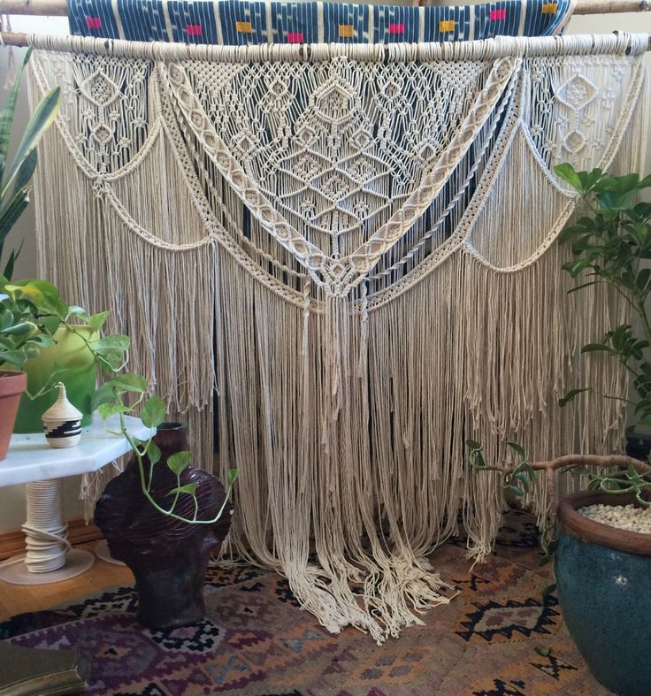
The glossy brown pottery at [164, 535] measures 24 cm across.
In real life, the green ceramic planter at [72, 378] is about 21 cm long.
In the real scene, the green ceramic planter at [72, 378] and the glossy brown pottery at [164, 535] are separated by 40 cm, point to point.
